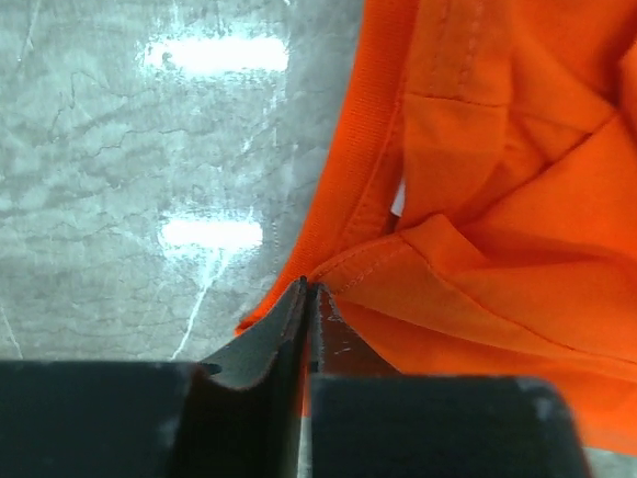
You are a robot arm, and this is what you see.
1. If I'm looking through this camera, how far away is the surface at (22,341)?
183 mm
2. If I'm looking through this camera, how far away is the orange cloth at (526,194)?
142 mm
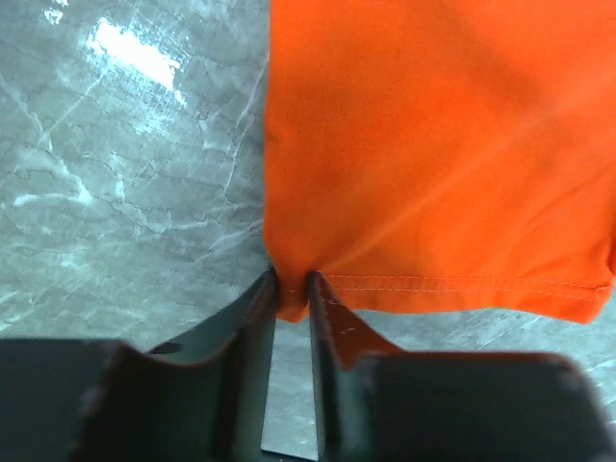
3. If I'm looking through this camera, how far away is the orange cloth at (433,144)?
124 mm
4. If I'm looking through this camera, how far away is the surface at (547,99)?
120 mm
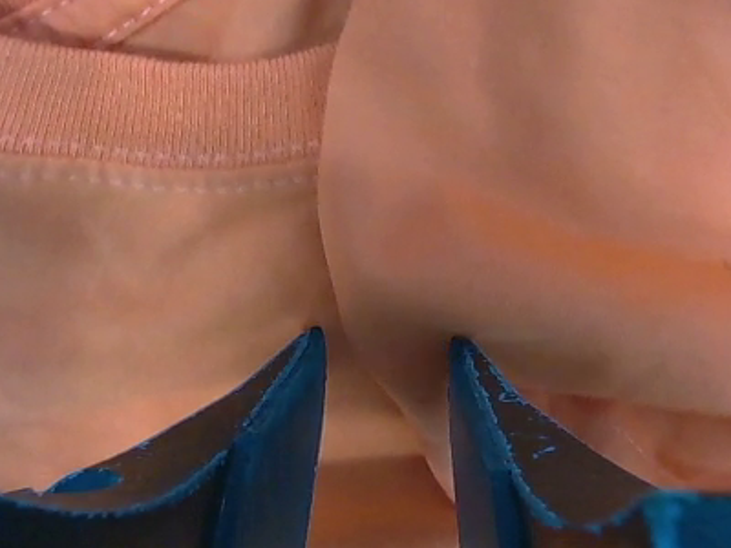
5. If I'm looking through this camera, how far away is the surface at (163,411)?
155 mm
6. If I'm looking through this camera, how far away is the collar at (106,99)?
122 mm
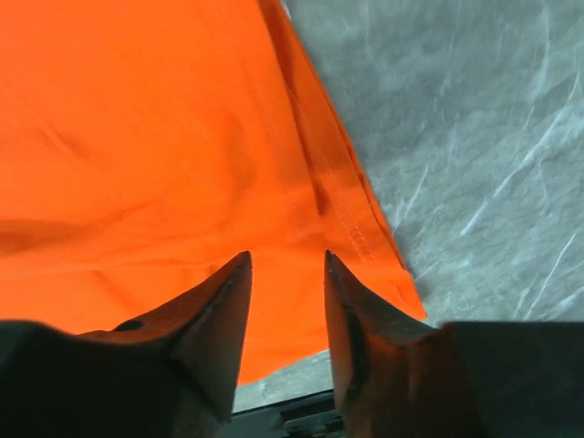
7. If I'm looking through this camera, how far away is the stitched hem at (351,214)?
193 mm
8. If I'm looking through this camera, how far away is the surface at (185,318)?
81 mm
